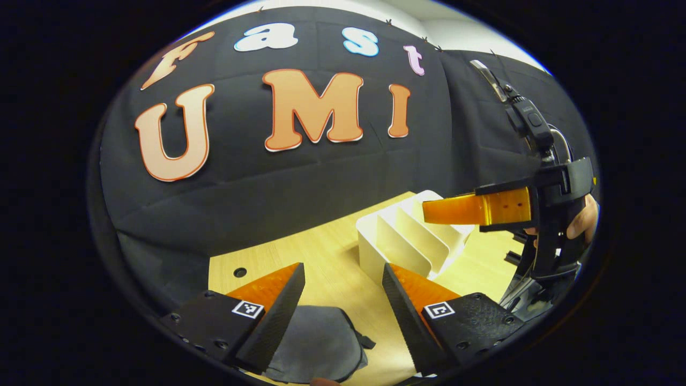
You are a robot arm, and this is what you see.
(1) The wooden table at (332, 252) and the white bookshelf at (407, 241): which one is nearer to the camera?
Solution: The white bookshelf
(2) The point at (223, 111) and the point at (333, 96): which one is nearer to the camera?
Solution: The point at (223, 111)
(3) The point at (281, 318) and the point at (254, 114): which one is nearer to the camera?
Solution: The point at (281, 318)
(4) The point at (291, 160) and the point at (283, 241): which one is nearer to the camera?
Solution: The point at (291, 160)
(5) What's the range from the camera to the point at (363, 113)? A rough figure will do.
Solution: 59 cm
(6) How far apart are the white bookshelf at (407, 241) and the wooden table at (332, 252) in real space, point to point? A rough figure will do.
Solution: 31 cm
